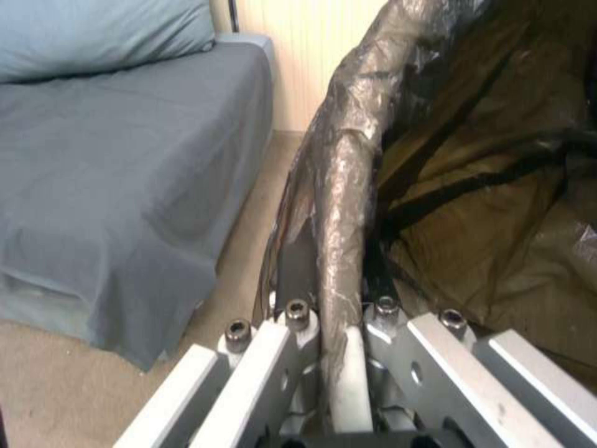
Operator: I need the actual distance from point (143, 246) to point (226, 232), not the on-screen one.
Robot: 23.1 cm
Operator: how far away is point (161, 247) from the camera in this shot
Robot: 46.9 cm
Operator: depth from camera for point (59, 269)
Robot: 43.8 cm
